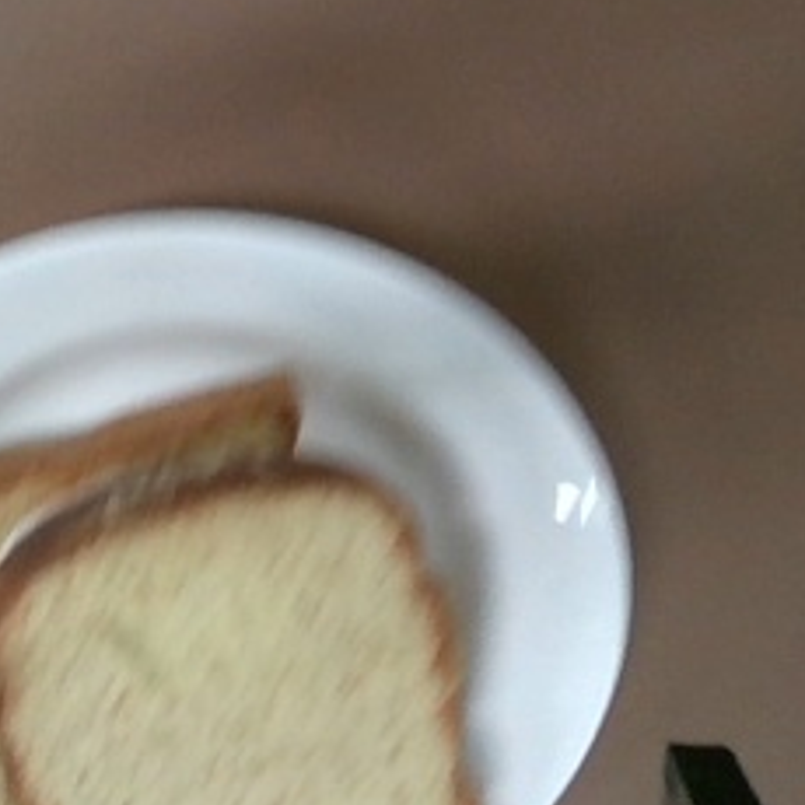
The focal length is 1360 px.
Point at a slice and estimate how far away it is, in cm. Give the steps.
Position in the image: (229, 673)
Edges: (8, 777), (456, 639)
Apparent size = sqrt((456 - 8)^2 + (777 - 639)^2) = 469 px
True size: about 10.7 cm
Depth = focal length * true size / apparent size = 1360 * 10.7 / 469 = 31.0 cm
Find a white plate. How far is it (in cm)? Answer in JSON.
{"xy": [57, 330], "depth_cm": 31.8}
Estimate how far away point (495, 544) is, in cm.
35.2
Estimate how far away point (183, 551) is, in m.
0.295
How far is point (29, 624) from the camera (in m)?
0.293
